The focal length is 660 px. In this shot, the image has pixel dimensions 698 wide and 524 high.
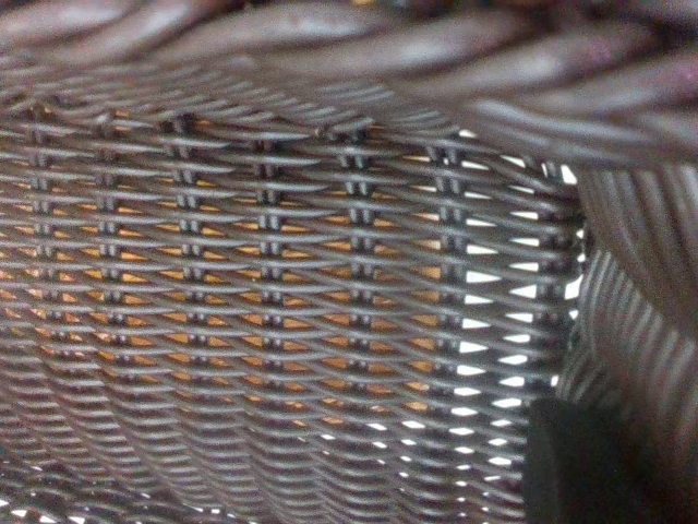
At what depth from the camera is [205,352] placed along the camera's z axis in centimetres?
21.2

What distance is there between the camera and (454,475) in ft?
0.632

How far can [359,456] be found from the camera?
205mm

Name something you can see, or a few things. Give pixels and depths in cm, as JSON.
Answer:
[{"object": "dark weave", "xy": [285, 285], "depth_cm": 19.8}]
